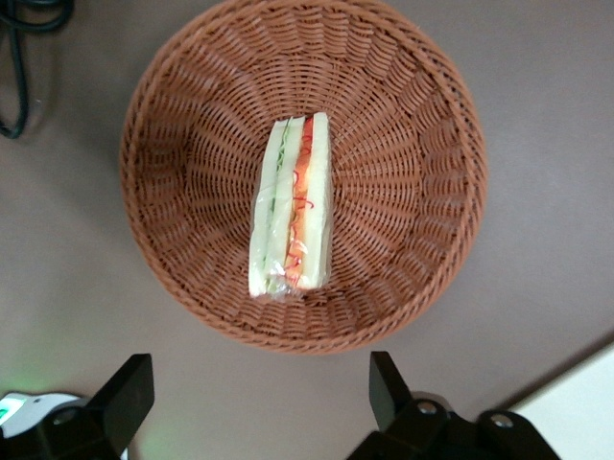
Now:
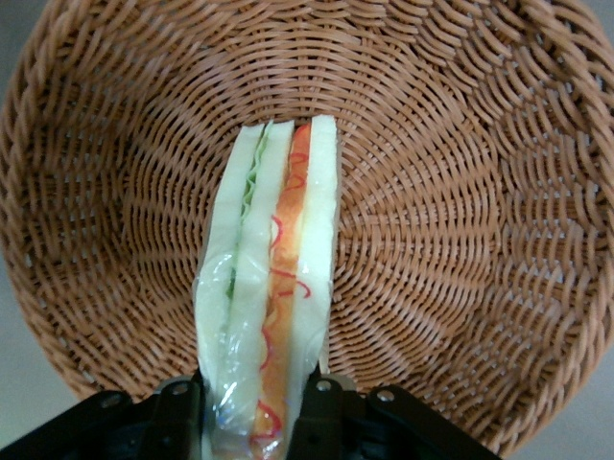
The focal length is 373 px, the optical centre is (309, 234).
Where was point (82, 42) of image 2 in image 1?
[174, 73]
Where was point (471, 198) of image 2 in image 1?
[401, 159]
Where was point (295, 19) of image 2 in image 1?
[293, 54]
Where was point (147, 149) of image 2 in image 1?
[203, 133]
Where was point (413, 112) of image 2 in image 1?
[364, 108]
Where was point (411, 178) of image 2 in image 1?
[364, 147]
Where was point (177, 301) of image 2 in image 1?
[220, 232]
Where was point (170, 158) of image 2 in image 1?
[217, 139]
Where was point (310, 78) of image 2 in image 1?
[303, 88]
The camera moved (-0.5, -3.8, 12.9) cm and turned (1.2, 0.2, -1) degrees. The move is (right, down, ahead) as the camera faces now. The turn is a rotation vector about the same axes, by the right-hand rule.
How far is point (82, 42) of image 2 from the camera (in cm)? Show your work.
Match in image 1: (174, 73)
Lens distortion: small
Corrected for the turn = (174, 73) rotated by (-1.2, -0.2, 1) degrees = (176, 80)
Shift in x = 176 - 82 = 94 px
Pixels from centre = 176 - 309 = -133 px
Depth = (focal length · move right - pixels from centre · move ahead) / shift = (373 · (-0.5) - (-133) · 12.9) / 94 = (-186.5 - (-1715.7)) / 94 = 1529.2 / 94 = 16.3 cm
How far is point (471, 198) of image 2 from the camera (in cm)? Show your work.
Match in image 1: (401, 159)
Lens distortion: small
Corrected for the turn = (401, 159) rotated by (-1.2, -0.2, 1) degrees = (400, 169)
Shift in x = 400 - 471 = -71 px
Pixels from centre = 400 - 309 = 91 px
Depth = (focal length · move right - pixels from centre · move ahead) / shift = (373 · (-0.5) - 91 · 12.9) / (-71) = (-186.5 - 1173.9) / (-71) = -1360.4 / (-71) = 19.2 cm
